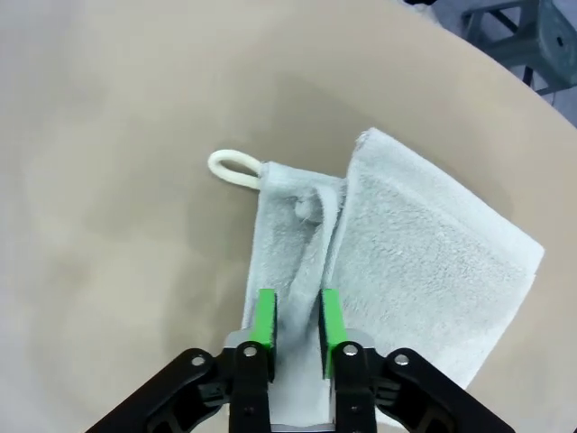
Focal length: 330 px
Identify whichever of the spot at pixel (x=121, y=383) and the spot at pixel (x=129, y=19) lies farther from the camera.
the spot at pixel (x=121, y=383)

How far away does the spot at pixel (x=375, y=61) sit from the point where this was shot? A rough figure will do.
162 mm

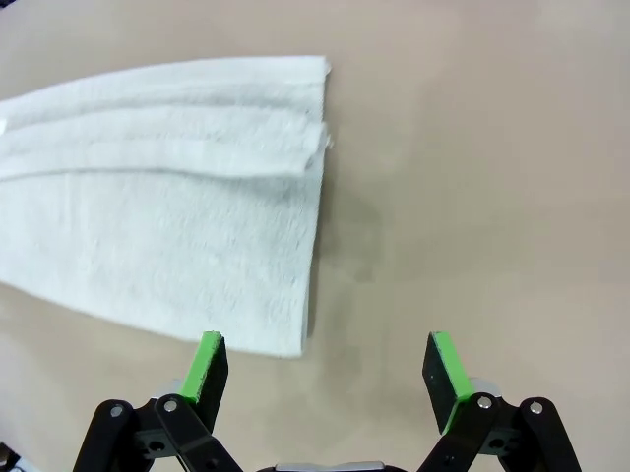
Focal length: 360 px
How far away does the spot at pixel (x=431, y=206) sit from the point where this was shot? A rough figure will do.
176 mm

